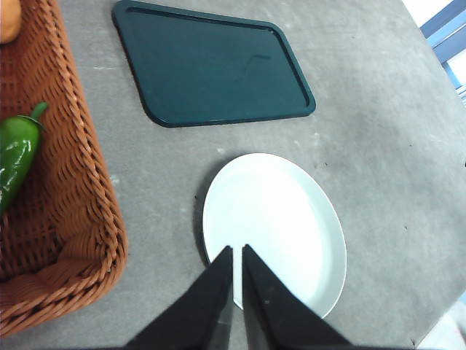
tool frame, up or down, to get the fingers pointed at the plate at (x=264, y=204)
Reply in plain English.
In the gripper's frame, pointing straight at the plate at (x=264, y=204) requires the gripper to move down.
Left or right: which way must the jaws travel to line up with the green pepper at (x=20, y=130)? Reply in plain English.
For alignment with the green pepper at (x=20, y=130), the direction of travel is left.
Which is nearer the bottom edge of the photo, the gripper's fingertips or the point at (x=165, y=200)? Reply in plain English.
The gripper's fingertips are nearer the bottom of the photo than the point at (x=165, y=200).
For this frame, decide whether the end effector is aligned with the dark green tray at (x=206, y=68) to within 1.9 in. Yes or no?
no
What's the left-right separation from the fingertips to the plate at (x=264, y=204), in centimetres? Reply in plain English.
Relative to the jaws, the side-to-side position of the plate at (x=264, y=204) is 2.8 cm to the right.
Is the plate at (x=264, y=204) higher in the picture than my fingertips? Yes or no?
Yes.
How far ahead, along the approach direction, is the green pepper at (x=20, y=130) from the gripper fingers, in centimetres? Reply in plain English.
The gripper's remaining advance to be level with the green pepper at (x=20, y=130) is 12.2 cm.
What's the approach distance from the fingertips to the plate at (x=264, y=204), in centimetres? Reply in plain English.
For the fingertips to be even with the plate at (x=264, y=204), the arm must advance 23.1 cm.
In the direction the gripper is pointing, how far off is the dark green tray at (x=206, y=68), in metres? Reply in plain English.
Depth-wise, along the approach, the dark green tray at (x=206, y=68) lies in front of the fingers by 0.325 m.
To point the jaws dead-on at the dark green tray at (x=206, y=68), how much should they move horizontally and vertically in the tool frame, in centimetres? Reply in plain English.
The in-plane displacement from the gripper axis to the dark green tray at (x=206, y=68) amounts to 4.1 cm to the left and 5.1 cm up.
